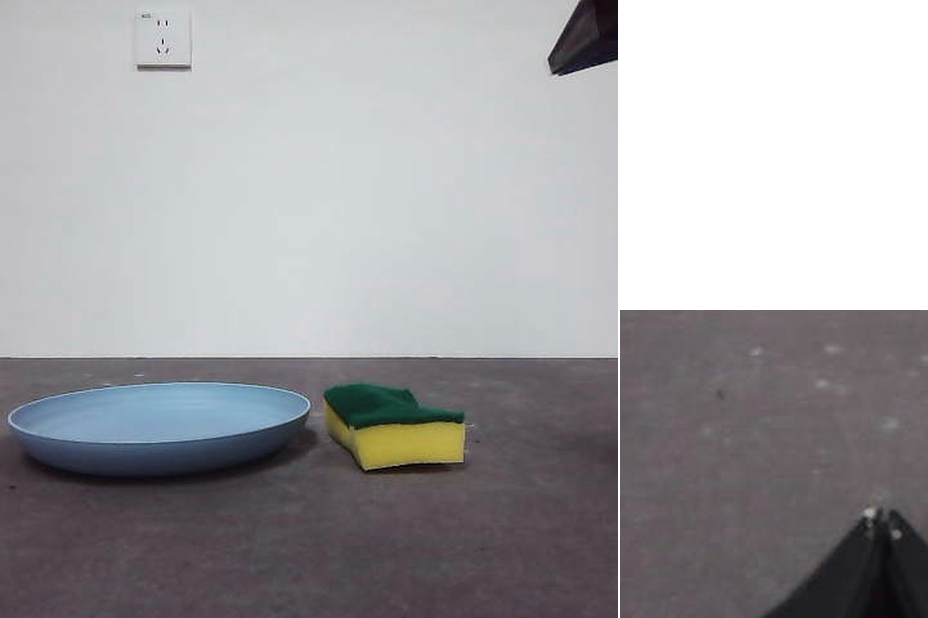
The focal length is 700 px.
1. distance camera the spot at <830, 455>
45.1cm
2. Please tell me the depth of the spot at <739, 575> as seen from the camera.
35.7cm
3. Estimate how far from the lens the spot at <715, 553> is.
37.2cm
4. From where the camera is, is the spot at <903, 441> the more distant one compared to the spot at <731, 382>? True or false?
false
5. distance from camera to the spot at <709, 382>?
54.9cm
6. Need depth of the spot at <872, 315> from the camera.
67.6cm
